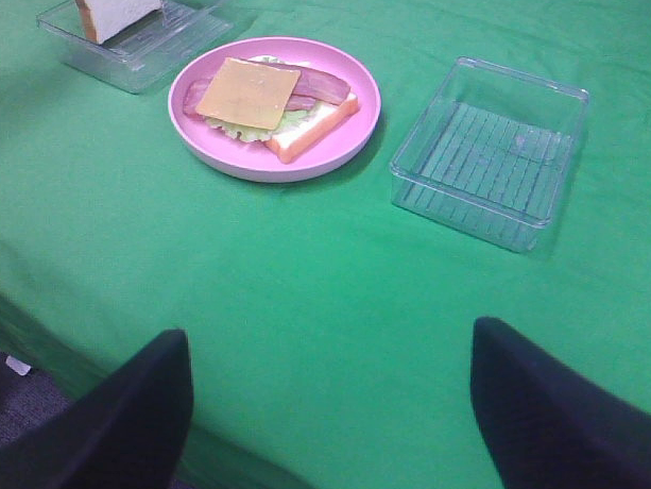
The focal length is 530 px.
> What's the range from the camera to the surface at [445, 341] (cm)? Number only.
38.9
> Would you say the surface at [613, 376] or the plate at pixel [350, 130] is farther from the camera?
plate at pixel [350, 130]
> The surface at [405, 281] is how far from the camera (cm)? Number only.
41.9
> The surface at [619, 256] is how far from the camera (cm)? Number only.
44.2
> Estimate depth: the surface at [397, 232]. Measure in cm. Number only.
44.8
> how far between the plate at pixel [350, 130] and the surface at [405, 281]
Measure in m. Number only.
0.174
